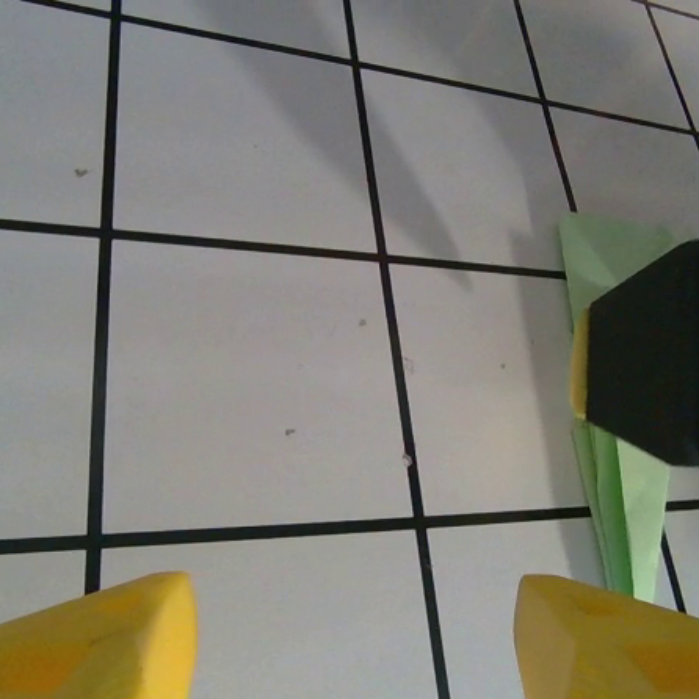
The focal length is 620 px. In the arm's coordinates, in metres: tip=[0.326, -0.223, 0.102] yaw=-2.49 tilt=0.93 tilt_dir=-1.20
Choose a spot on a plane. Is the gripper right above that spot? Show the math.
Plane: at (626, 492)
Going straight down, the gripper lands at: (236, 628)
Offset right in the image ~ 0.143 m
Offset up in the image ~ 0.049 m
Image right, in the arm's axes = (cos(yaw), sin(yaw)) = (cos(-2.49), sin(-2.49)) = (-0.795, -0.606)
Image up, in the arm's axes = (-sin(yaw), cos(yaw)) = (0.606, -0.795)
Move = offset right * image right + offset up * image up = 0.143 * (-0.795, -0.606) + 0.049 * (0.606, -0.795) = (-0.084, -0.126) m
Goal = tip + move = (0.326, -0.223) + (-0.084, -0.126) = (0.242, -0.349) m
Distance to move = sqrt((-0.084)**2 + (-0.126)**2) = 0.151 m
Lined up (within 0.02 m)? 0.151 >= 0.02, so no
